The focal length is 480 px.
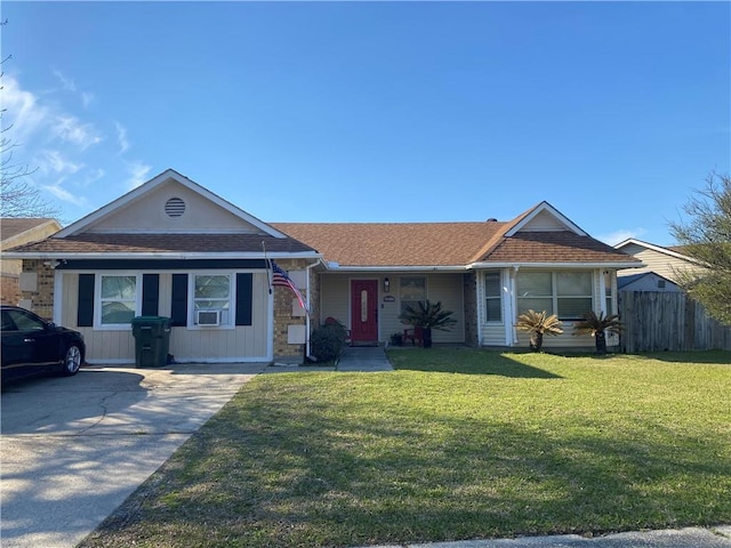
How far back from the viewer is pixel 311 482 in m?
4.19

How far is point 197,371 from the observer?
34.8 feet

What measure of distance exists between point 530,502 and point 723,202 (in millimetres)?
12246

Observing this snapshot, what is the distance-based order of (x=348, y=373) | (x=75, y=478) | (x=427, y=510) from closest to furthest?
(x=427, y=510) → (x=75, y=478) → (x=348, y=373)

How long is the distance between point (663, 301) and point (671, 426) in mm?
10951

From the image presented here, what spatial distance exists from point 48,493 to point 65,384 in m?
5.72

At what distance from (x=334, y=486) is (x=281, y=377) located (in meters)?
5.65

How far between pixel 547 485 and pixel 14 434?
6194mm

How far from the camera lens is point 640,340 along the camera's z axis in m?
15.2

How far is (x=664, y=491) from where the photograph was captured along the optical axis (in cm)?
397

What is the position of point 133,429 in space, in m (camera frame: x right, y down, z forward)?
(-2.91, 1.96, 6.03)

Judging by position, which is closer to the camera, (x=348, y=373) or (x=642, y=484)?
(x=642, y=484)

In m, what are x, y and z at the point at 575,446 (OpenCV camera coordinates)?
(2.20, 1.82, 5.05)

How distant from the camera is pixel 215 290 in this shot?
12.0 m

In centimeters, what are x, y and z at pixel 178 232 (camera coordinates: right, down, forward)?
(-494, -110, 1273)

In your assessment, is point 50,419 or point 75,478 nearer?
point 75,478

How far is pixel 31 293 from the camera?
464 inches

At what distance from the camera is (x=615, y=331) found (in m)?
14.3

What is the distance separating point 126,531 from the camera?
3.41 m

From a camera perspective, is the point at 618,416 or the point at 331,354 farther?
the point at 331,354

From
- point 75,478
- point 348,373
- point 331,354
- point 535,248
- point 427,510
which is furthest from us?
point 535,248

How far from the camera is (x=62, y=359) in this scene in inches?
373

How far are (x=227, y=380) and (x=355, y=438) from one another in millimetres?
4840
